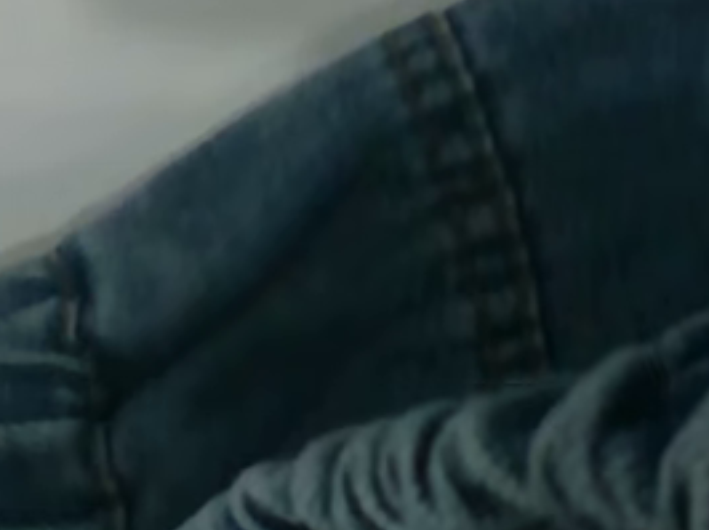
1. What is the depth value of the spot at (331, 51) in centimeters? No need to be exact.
Approximately 23 centimetres
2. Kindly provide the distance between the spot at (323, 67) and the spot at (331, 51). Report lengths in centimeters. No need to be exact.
Approximately 1 centimetre
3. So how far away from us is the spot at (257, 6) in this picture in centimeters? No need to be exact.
Approximately 23 centimetres
